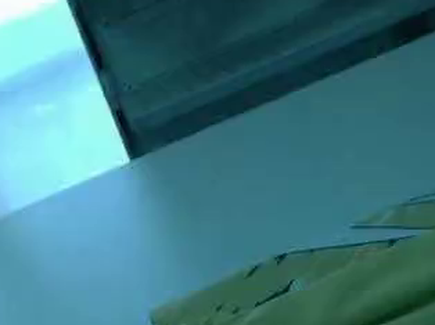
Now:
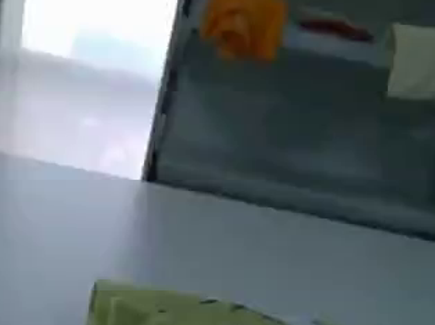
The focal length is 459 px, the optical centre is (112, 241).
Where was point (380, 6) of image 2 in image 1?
out of view
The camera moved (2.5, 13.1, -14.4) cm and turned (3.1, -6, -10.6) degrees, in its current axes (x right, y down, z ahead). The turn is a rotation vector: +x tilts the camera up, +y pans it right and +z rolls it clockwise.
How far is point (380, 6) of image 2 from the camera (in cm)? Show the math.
Same point in image 1: out of view, so can't triangulate
Estimated depth ~ 134.9 cm
